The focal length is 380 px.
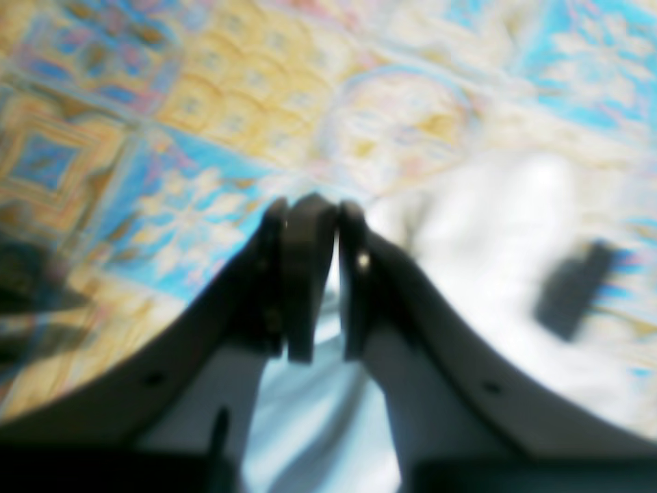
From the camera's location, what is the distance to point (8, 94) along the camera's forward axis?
212 millimetres

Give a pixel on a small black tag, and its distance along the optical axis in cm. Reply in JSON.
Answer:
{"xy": [569, 291], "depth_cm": 21.9}

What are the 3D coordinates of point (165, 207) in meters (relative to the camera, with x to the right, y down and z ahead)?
(-0.093, -0.022, 0.212)

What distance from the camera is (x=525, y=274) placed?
0.218 metres

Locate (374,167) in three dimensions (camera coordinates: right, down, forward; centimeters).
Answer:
(2.7, -4.6, 21.8)

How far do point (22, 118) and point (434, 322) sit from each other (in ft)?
0.846

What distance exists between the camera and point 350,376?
0.689ft

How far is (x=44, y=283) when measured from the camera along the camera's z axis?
0.207 meters

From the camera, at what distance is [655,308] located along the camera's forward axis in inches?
8.69

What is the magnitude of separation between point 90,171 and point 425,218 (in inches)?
7.64

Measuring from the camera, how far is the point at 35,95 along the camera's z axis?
0.697 ft

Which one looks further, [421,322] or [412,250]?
[412,250]

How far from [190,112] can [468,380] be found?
0.698 feet

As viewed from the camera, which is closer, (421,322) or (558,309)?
(421,322)

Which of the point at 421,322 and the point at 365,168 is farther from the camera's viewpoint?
the point at 365,168

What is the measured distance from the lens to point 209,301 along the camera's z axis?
77 mm

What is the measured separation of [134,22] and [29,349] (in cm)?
19.8

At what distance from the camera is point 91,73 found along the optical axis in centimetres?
21.5
